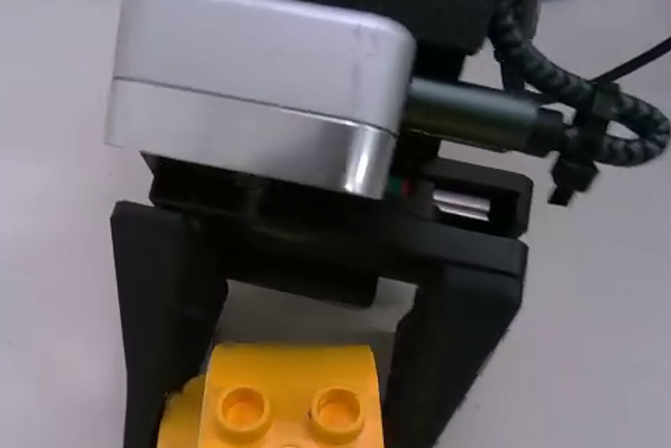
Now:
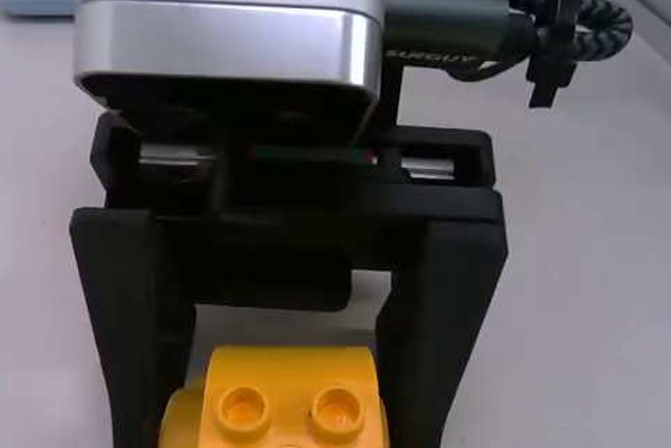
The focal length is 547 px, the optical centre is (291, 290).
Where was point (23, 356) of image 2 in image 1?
[95, 301]
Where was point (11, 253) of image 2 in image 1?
[83, 203]
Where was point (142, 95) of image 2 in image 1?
moved
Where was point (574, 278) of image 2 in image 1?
[614, 273]
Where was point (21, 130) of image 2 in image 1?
[91, 83]
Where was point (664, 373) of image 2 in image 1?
out of view
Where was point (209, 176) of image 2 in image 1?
moved
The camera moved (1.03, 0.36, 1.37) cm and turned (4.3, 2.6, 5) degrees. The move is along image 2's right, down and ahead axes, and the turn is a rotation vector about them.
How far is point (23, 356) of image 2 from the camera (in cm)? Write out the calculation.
In image 1: (95, 301)
Lens distortion: small
With the camera's turn undone = (95, 301) rotated by (-4.3, -2.6, -5) degrees = (69, 361)
Parallax in x = 69 - 23 = 46 px
Pixels from centre = 69 - 291 = -222 px
Depth = (focal length * move right - pixels from centre * move ahead) / parallax = (547 * 1.03 - (-222) * 1.37) / 46 = (563.41 - (-304.14)) / 46 = 867.55 / 46 = 18.9 cm
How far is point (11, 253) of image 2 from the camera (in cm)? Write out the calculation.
In image 1: (83, 203)
Lens distortion: small
With the camera's turn undone = (83, 203) rotated by (-4.3, -2.6, -5) degrees = (51, 263)
Parallax in x = 51 - 11 = 40 px
Pixels from centre = 51 - 291 = -240 px
Depth = (focal length * move right - pixels from centre * move ahead) / parallax = (547 * 1.03 - (-240) * 1.37) / 40 = (563.41 - (-328.8)) / 40 = 892.21 / 40 = 22.3 cm
